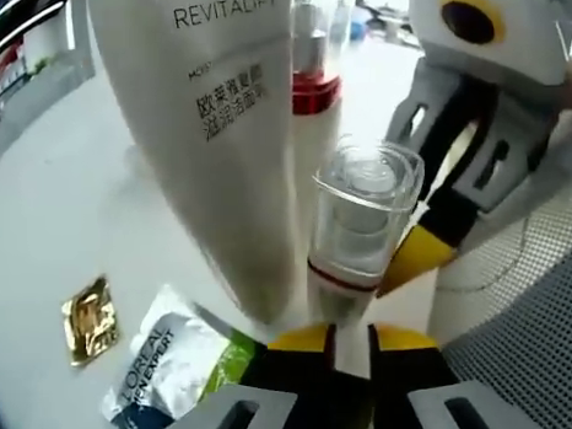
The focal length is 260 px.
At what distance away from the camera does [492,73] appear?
73 millimetres

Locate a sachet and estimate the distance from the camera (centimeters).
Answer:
[165,363], 13.6 centimeters

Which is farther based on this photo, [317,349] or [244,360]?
[244,360]

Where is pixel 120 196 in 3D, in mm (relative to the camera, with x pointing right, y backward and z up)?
(-182, -242, 19)

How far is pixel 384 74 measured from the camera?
0.456 meters

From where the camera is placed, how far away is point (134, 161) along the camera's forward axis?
0.920 feet

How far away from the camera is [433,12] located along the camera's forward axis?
0.069 meters

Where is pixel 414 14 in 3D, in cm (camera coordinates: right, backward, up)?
(5.1, -8.0, 9.0)

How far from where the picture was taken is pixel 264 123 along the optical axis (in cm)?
6.3

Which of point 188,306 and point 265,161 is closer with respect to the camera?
point 265,161

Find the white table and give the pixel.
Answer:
(34,230)

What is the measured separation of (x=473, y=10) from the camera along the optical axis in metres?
0.052

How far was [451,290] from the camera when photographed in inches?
6.45

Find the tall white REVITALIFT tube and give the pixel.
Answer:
(214, 95)

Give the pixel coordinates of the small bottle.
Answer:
(356, 232)

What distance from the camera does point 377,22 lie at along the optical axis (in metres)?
0.835

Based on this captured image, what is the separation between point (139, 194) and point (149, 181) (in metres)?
0.020

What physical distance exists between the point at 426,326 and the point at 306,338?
9.7 cm

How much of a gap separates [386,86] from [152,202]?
0.416m

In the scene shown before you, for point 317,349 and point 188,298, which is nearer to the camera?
point 317,349

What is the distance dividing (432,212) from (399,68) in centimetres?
55.5
